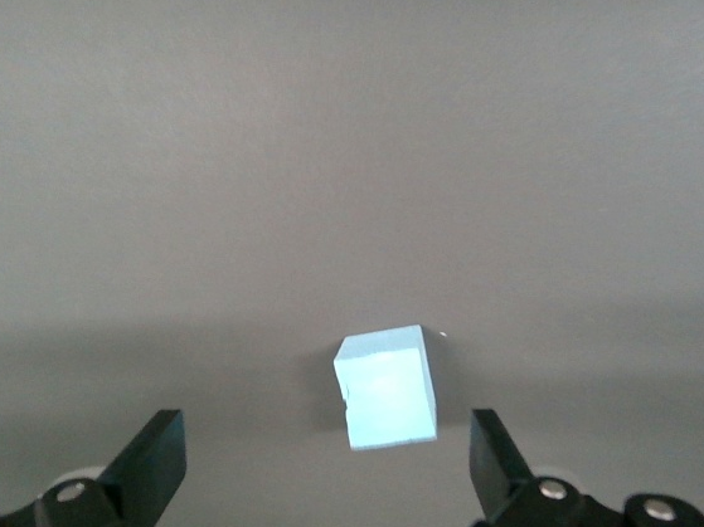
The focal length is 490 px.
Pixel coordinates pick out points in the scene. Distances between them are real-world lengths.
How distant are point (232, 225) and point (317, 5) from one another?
17.0 centimetres

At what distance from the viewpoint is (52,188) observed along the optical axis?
37.6cm

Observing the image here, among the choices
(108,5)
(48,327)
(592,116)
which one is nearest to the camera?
(592,116)

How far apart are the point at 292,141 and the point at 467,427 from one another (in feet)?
0.823

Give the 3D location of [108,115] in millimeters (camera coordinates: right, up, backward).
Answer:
(-184, 113, -364)

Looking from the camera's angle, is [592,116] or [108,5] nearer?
[592,116]

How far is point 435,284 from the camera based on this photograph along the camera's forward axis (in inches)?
14.11

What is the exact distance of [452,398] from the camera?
14.54 inches

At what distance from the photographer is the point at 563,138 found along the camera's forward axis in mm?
335

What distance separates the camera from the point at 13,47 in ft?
1.193

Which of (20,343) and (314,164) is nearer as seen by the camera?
(314,164)

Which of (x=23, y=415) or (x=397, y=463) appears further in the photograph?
(x=23, y=415)

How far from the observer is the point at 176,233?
0.372 metres

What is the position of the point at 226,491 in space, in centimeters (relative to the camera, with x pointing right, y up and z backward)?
(-10.3, -18.6, -39.8)

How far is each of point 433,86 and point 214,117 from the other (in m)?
0.160

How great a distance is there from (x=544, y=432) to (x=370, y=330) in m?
0.151

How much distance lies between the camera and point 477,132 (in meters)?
0.340

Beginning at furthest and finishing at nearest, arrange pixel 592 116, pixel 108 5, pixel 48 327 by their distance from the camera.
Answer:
pixel 48 327 > pixel 108 5 > pixel 592 116

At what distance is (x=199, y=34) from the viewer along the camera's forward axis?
1.145ft

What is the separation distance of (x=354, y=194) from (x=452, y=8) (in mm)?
144

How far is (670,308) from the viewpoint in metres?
0.344

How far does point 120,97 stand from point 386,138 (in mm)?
202

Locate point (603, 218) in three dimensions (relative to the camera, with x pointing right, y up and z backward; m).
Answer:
(0.176, 0.032, -0.340)
